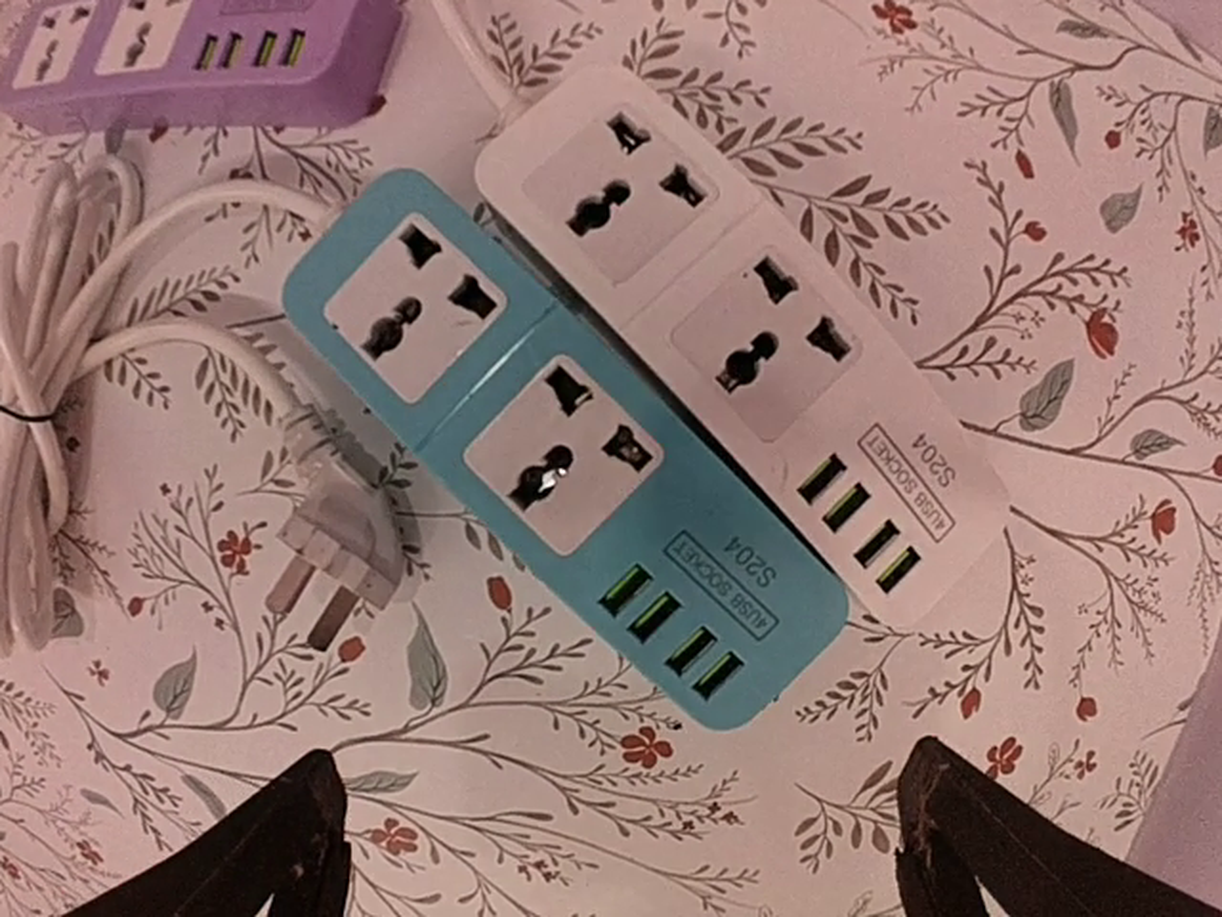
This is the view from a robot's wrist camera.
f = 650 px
Prompt: Viewed upside down, would the white power strip at (646, 220) look lower in the photo than the teal power strip at (694, 581)?
A: yes
B: no
Response: A

Prompt: With y measured downward from the top of the image, whose center has the higher y number, the white power strip at (646, 220) or the teal power strip at (694, 581)?
A: the teal power strip
B: the white power strip
Response: A

